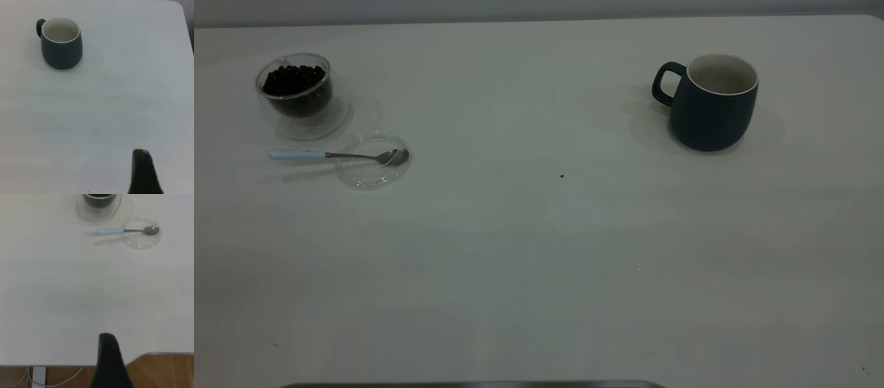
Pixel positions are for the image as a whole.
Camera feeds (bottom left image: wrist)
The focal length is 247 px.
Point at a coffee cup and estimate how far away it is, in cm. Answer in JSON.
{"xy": [99, 202], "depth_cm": 53.6}
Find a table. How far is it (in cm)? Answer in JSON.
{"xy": [15, 295], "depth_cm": 51.0}
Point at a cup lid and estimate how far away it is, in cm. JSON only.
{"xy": [141, 234], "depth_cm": 55.9}
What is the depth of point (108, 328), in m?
0.47
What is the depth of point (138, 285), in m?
0.51
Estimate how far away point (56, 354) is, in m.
0.45
